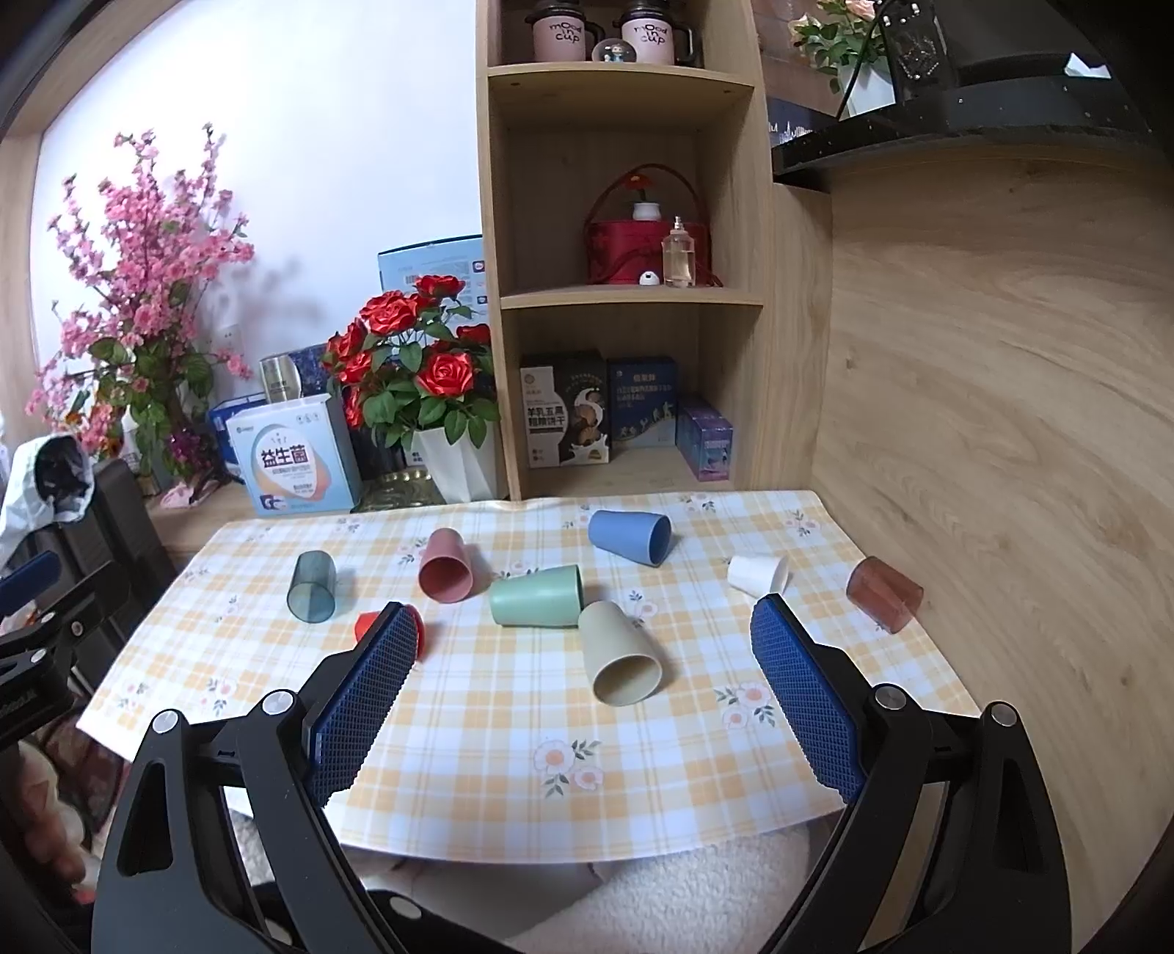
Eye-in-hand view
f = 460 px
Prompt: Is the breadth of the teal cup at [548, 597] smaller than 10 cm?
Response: yes

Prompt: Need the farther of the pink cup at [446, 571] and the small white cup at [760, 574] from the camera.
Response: pink cup

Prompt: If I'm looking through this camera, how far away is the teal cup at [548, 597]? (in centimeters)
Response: 50.1

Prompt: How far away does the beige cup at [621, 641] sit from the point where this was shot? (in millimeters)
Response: 424

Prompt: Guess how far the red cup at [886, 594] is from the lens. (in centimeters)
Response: 46.5

